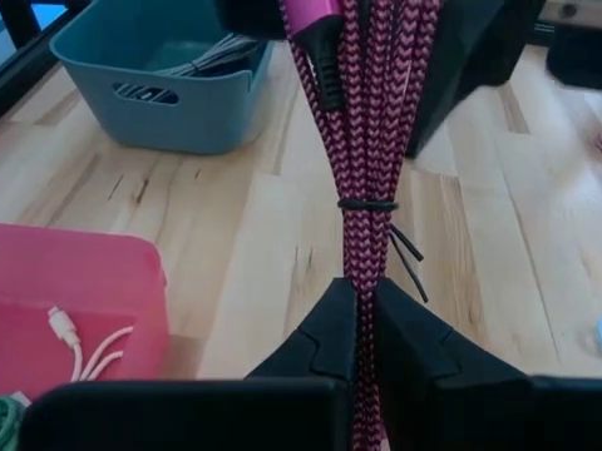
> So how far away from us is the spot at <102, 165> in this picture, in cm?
33.4 cm.
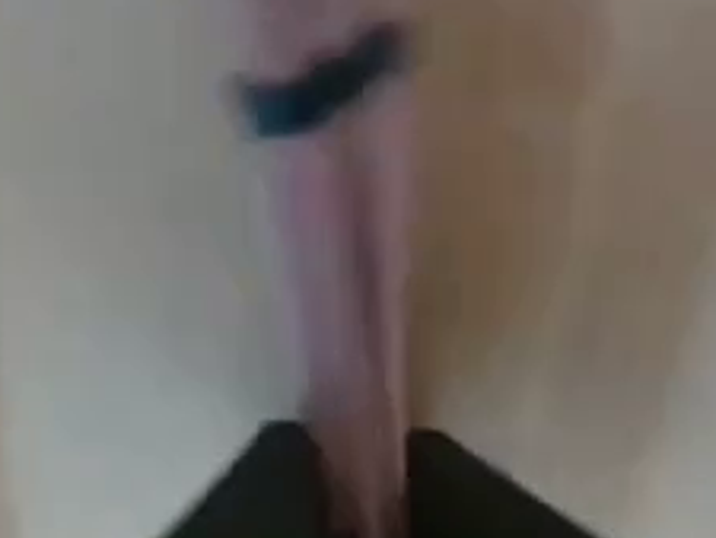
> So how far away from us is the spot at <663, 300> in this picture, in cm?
11.1 cm.
